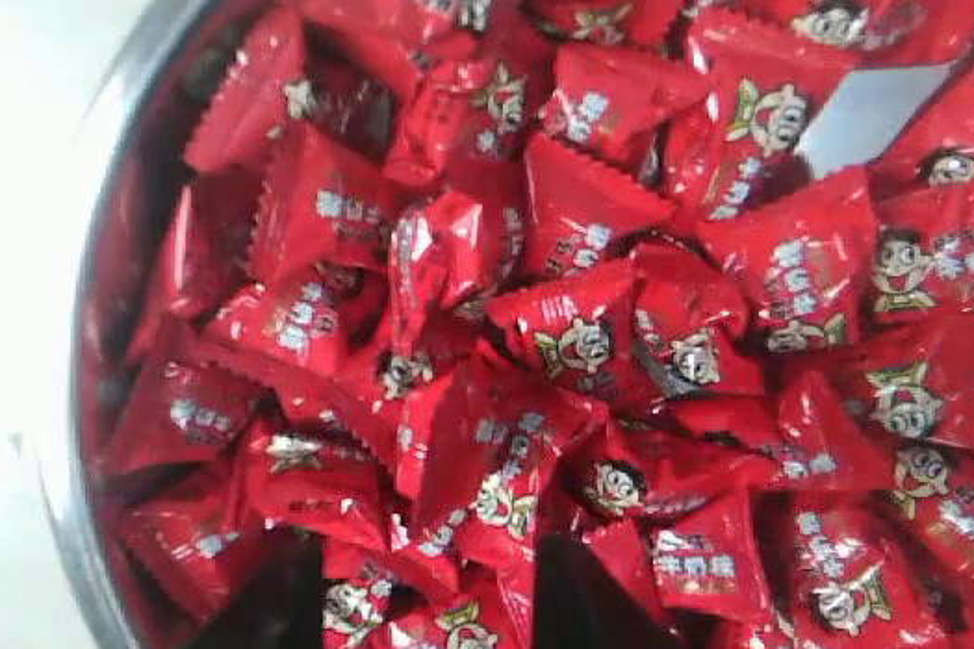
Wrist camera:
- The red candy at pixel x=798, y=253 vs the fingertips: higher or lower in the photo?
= higher
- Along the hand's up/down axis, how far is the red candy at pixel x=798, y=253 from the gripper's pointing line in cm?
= up 3.1
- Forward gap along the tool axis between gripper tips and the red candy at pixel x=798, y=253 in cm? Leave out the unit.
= 6.6
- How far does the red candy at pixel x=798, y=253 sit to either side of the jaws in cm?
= right 7.0
